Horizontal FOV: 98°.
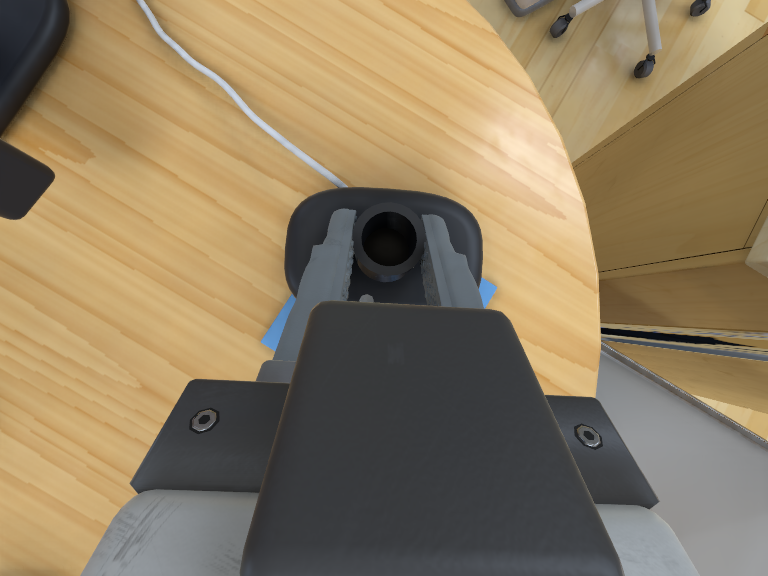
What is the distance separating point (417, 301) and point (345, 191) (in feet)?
0.229

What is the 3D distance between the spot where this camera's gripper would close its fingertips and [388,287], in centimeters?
3.1

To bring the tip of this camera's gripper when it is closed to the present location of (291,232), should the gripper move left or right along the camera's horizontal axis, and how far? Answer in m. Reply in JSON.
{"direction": "left", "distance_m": 0.051}

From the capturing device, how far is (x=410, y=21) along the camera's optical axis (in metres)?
0.249

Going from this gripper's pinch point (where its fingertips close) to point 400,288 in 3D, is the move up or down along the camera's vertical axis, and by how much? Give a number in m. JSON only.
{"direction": "down", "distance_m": 0.030}

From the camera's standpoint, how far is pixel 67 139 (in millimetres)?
230

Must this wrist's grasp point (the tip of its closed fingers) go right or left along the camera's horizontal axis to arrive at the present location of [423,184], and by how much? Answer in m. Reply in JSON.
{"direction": "right", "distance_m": 0.027}

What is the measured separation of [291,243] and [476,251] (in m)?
0.098

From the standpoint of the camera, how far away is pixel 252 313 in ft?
0.751

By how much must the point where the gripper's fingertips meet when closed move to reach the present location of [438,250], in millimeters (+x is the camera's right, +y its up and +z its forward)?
(20, -15, -34)

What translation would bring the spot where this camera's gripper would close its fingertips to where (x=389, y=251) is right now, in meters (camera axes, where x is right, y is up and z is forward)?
(0.001, -0.011, 0.006)

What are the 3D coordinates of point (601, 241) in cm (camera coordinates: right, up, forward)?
(35.6, 7.6, 54.3)

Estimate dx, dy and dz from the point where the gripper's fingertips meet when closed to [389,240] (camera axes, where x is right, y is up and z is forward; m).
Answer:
(0.001, -0.006, 0.006)

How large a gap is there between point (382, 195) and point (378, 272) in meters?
0.056

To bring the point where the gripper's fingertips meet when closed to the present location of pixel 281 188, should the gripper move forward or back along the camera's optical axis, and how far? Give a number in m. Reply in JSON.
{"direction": "forward", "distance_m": 0.070}

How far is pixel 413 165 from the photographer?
241 mm

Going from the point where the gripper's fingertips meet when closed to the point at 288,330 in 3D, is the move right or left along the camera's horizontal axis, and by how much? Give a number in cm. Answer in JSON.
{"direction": "left", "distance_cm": 2.8}

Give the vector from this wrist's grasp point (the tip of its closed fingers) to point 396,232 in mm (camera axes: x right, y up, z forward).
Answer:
(5, -1, 6)

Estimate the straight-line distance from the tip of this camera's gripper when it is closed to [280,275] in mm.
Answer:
101

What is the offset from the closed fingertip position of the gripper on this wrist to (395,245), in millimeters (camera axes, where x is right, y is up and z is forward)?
(4, -8, 6)
